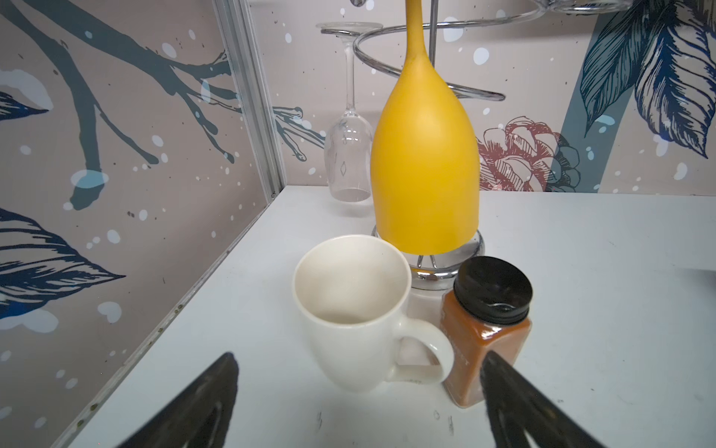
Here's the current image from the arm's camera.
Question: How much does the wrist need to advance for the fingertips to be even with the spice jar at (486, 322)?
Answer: Estimated 0.044 m.

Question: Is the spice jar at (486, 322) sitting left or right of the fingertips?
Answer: My answer: right.

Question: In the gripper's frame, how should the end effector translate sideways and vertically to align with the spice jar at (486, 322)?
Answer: Move the gripper 0.076 m to the right and 0.030 m down.

